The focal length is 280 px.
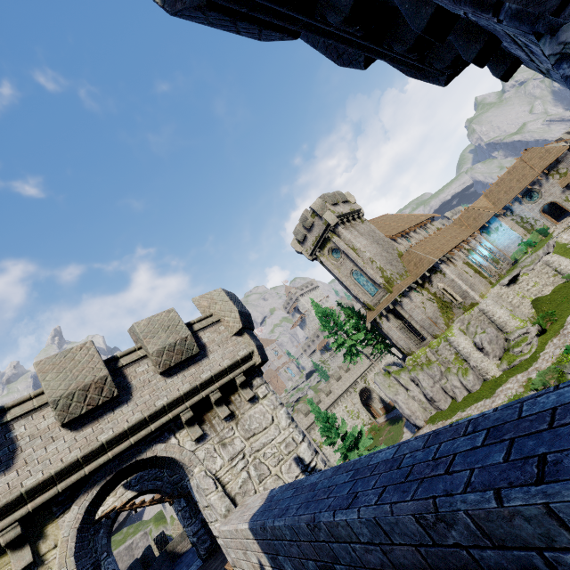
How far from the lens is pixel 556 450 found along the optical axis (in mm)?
1491

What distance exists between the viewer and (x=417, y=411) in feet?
99.0

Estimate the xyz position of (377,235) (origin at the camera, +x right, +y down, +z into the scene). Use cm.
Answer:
(1143, -613, 3534)

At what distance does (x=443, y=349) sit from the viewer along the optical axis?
28.5 meters

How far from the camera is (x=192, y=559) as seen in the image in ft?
50.4

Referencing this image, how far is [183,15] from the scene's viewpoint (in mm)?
3000

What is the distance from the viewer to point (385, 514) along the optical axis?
7.32ft

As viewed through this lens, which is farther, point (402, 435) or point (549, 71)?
point (402, 435)

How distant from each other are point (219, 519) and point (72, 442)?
4237 mm

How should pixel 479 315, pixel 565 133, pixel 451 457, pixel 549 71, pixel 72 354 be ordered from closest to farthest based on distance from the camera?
pixel 451 457 → pixel 549 71 → pixel 72 354 → pixel 479 315 → pixel 565 133

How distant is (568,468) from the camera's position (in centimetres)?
135

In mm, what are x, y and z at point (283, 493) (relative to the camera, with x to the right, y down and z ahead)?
(-24, 3724, 5082)

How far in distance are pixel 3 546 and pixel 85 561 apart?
88.5 inches

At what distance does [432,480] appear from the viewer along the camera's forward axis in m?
2.08

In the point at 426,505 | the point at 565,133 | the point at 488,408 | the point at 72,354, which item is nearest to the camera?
the point at 426,505

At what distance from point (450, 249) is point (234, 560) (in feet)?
110

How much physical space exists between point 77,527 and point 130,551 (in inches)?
3115

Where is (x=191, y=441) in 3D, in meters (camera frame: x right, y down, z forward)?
(-2.76, 4.59, 8.37)

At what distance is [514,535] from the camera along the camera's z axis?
4.91ft

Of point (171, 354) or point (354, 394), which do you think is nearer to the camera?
point (171, 354)

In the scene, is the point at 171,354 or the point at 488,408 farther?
the point at 488,408

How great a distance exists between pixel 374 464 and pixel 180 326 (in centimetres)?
775

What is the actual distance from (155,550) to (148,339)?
19570 mm
